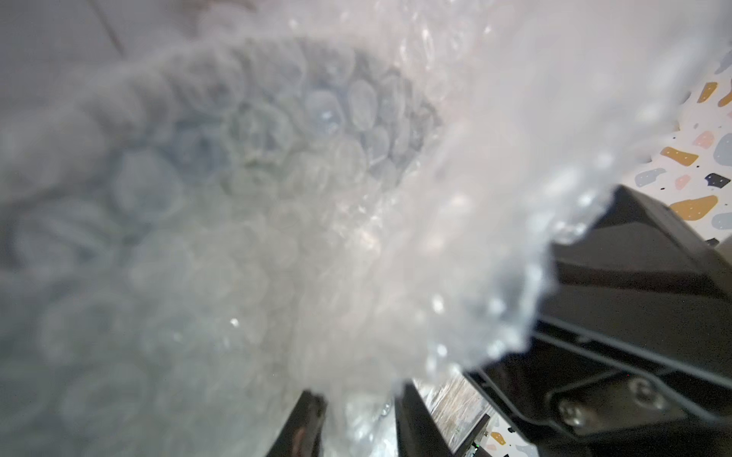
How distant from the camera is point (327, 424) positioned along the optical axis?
93 mm

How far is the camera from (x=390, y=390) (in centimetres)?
9.2

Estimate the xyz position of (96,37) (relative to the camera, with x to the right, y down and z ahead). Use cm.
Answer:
(-4.7, -3.2, 4.5)

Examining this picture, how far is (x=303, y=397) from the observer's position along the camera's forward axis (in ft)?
0.258

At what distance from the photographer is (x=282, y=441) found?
0.063m

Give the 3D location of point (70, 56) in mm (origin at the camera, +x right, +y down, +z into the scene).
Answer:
(-50, -28, 44)

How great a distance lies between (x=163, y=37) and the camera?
5.1 centimetres

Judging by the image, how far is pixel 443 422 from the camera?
308 mm

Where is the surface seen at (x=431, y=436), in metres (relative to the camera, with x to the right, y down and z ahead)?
(0.017, 0.047, 0.063)

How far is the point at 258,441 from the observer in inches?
3.86

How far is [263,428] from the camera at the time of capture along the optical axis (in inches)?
3.85

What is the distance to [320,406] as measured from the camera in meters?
0.084
